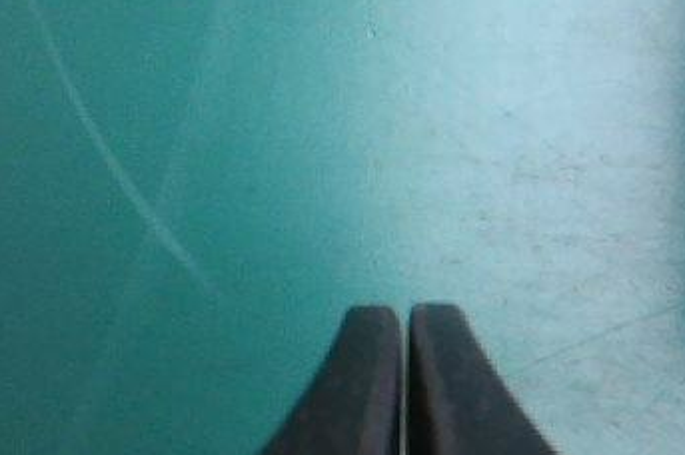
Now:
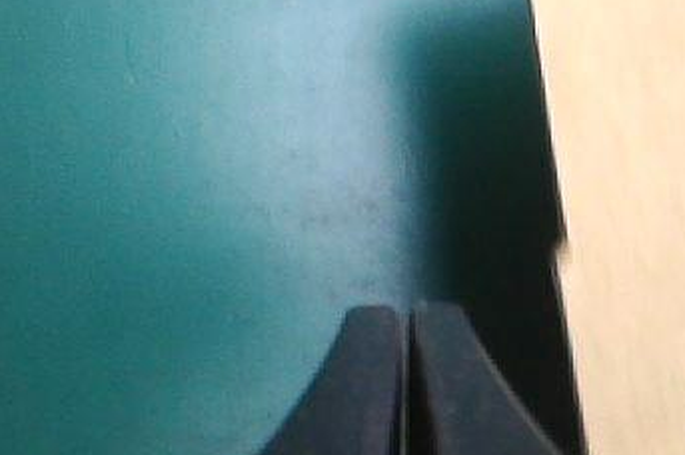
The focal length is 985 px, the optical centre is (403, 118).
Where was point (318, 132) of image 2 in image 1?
[533, 98]
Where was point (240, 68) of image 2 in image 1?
[465, 32]
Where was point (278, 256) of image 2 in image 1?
[487, 210]
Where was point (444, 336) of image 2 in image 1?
on the gripper
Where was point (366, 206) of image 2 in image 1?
[574, 172]
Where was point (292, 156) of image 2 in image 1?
[507, 118]
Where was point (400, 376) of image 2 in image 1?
on the gripper
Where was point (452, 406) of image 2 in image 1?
on the gripper
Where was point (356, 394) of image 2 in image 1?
on the gripper
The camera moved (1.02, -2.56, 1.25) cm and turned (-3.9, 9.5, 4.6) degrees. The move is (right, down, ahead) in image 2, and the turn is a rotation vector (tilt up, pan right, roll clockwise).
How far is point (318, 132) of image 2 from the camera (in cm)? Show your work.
Same point in image 1: (533, 98)
Lens distortion: small
Corrected for the turn = (533, 98) rotated by (3.9, -9.5, -4.6) degrees = (365, 27)
Shift in y = 27 − 132 = -105 px
Pixels from centre = 27 − 118 = -91 px
Depth = (focal length × move down − pixels from centre × move ahead) ÷ shift = (985 × (-2.56) − (-91) × 1.25) ÷ (-105) = (-2521.6 − (-113.75)) ÷ (-105) = -2407.85 ÷ (-105) = 22.9 cm
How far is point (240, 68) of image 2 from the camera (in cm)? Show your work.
Same point in image 1: (465, 32)
Lens distortion: small
Corrected for the turn = (465, 32) rotated by (3.9, -9.5, -4.6) degrees = (291, -35)
Shift in y = -35 − 68 = -103 px
Pixels from centre = -35 − 118 = -153 px
Depth = (focal length × move down − pixels from centre × move ahead) ÷ shift = (985 × (-2.56) − (-153) × 1.25) ÷ (-103) = (-2521.6 − (-191.25)) ÷ (-103) = -2330.35 ÷ (-103) = 22.6 cm
